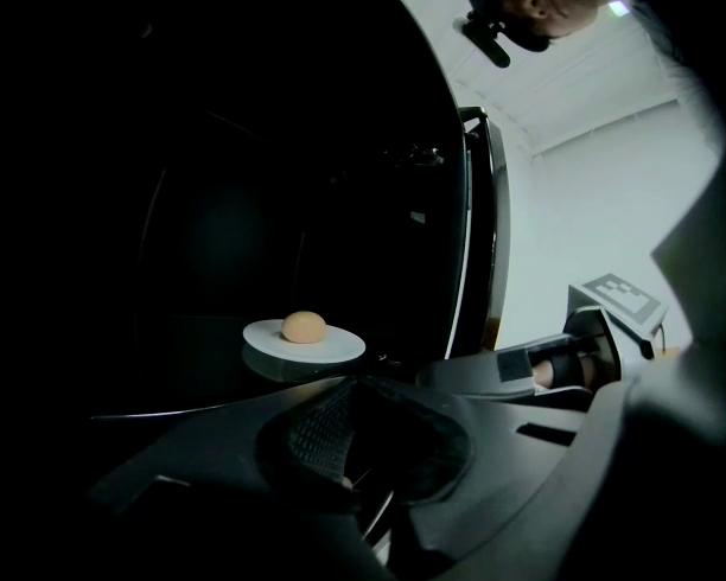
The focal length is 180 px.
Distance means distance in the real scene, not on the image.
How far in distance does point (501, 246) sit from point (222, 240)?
0.399 metres

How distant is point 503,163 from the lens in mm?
181

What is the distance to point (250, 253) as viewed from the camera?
0.918 feet

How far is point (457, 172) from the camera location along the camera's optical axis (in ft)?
0.626

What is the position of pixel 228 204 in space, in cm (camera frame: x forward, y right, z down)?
(23.4, -21.9, -14.2)

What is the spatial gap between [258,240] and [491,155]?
38.6cm

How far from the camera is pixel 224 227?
237mm

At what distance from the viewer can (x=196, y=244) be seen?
208 mm

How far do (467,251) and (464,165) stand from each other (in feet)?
0.382

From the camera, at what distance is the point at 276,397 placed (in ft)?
0.239

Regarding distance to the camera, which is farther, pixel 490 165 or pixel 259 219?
pixel 259 219

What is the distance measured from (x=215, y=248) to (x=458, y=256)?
0.349 metres

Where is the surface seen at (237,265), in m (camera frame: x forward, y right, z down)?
(0.267, -0.214, -0.044)

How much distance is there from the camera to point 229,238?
0.248 metres

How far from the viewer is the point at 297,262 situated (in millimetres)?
351

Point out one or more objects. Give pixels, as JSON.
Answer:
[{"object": "plate", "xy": [335, 343]}]

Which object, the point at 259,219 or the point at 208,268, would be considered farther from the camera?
the point at 259,219

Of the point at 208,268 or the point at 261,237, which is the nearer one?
the point at 208,268
